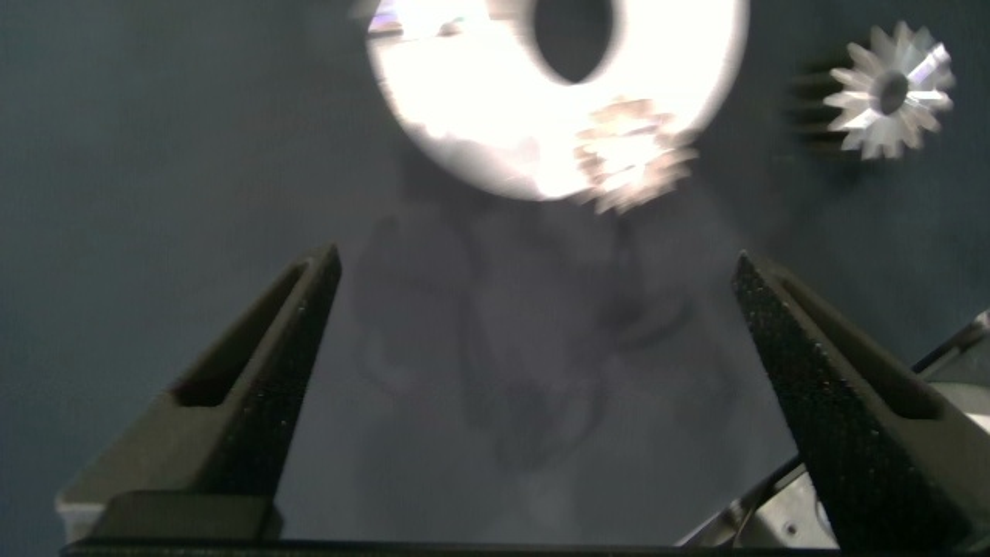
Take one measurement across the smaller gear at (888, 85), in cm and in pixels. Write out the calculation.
Physical span ~ 4.7 cm
Edge pixels: (886, 34), (893, 157)
Span in the image = sqrt((893 - 886)**2 + (157 - 34)**2) = 123 px
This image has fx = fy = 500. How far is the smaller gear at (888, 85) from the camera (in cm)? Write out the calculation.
Distance = focal length * physical span / span in the image = 500 * 4.7 / 123 = 19.1 cm
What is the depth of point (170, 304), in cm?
21.5
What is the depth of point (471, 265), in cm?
22.6
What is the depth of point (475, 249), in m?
0.224
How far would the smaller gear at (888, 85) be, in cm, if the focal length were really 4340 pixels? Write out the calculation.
Distance = focal length * physical span / span in the image = 4340 * 4.7 / 123 = 165.8 cm
